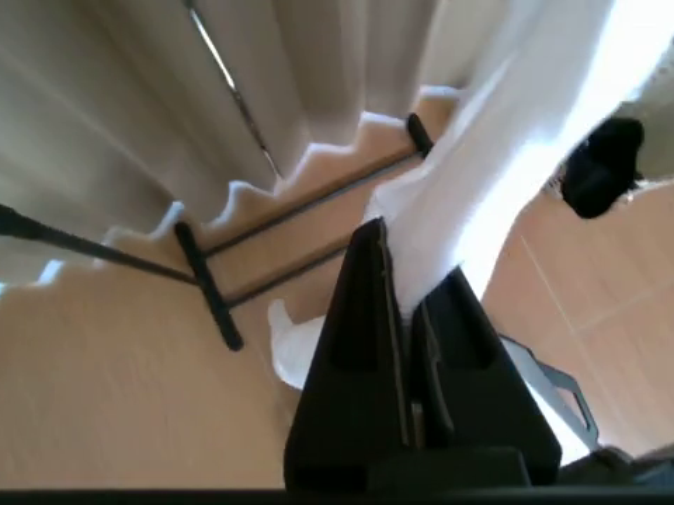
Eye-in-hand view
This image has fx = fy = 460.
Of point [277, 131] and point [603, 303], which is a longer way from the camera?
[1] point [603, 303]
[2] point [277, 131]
1
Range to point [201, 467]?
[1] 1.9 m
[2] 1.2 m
2
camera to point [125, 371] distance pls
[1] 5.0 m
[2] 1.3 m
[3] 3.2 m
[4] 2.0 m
2
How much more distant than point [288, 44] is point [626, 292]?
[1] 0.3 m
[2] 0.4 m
2
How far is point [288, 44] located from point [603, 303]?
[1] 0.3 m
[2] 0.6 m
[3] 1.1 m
3
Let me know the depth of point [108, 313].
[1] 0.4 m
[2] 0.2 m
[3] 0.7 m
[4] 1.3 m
4
